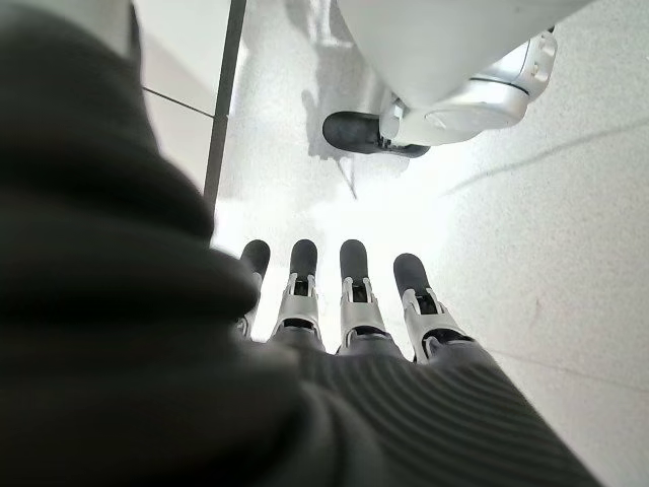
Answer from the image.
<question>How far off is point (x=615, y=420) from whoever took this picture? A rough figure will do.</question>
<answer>About 584 mm</answer>
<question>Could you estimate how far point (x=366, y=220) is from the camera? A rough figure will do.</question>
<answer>About 596 mm</answer>
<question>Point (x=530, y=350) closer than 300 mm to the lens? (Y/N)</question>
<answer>N</answer>
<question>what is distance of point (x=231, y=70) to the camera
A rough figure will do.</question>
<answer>About 548 mm</answer>
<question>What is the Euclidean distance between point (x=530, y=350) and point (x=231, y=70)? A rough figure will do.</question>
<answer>About 785 mm</answer>
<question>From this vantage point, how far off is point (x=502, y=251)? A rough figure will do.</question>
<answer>About 567 mm</answer>
